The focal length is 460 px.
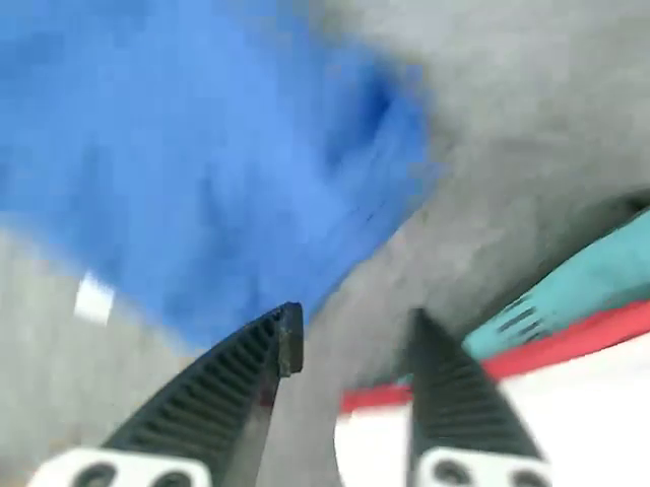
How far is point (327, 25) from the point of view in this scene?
0.593 ft

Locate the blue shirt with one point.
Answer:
(183,153)

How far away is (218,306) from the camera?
8.48 inches

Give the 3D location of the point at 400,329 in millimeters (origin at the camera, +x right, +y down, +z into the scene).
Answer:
(32, 42, 226)

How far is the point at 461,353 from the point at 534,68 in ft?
0.455

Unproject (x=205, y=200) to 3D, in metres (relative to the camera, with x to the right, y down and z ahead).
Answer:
(-0.057, -0.019, 0.200)

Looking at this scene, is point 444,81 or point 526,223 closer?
point 444,81

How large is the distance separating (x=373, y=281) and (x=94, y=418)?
0.505ft

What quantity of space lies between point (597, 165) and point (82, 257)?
23.3 centimetres

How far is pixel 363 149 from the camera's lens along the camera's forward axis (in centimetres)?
19.7

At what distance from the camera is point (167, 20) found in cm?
17.7

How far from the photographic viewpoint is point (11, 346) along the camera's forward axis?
0.214 meters

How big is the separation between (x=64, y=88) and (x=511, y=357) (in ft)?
0.696

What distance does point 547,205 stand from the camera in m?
0.210

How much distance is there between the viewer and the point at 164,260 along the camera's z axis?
20.7 cm

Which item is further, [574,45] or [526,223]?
[526,223]

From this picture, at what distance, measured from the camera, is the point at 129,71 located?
18.2 cm
